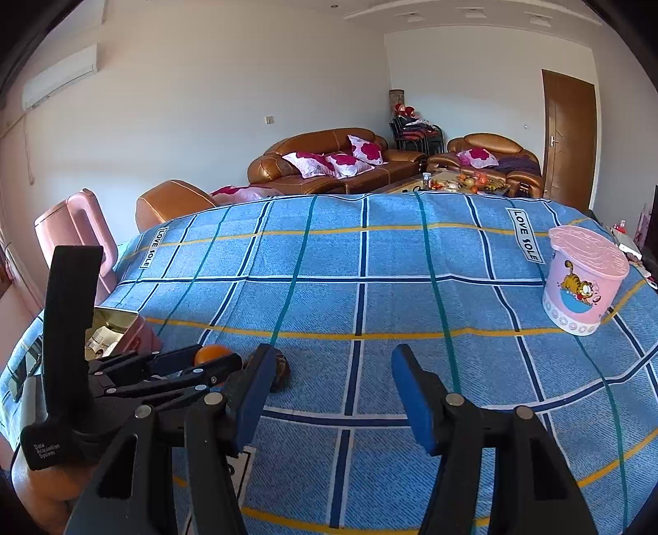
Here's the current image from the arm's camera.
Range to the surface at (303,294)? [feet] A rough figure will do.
1
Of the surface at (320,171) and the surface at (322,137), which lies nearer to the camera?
surface at (320,171)
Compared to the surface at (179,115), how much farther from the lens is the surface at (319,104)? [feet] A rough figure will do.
3
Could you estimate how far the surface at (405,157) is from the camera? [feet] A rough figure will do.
9
